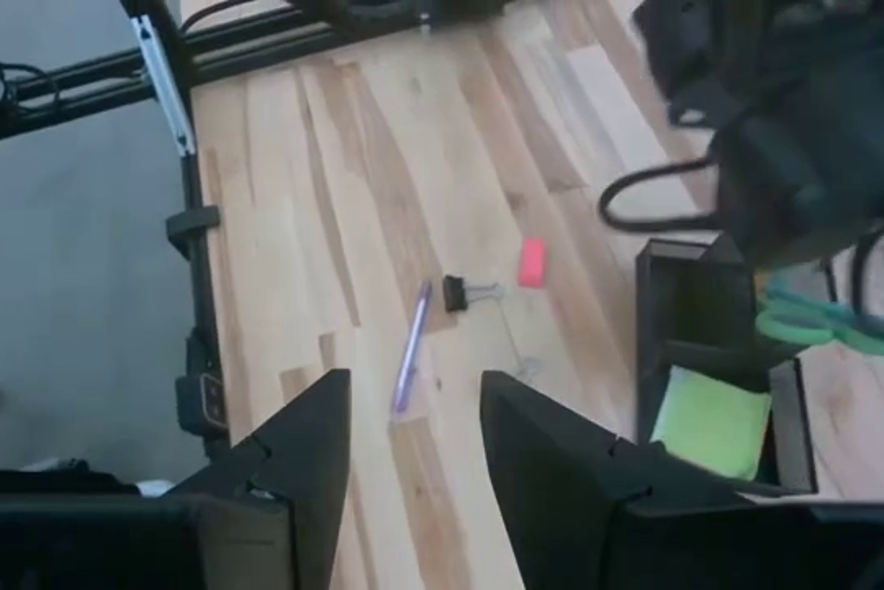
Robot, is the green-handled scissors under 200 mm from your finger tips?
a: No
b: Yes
a
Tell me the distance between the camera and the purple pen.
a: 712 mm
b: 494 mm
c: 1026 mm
b
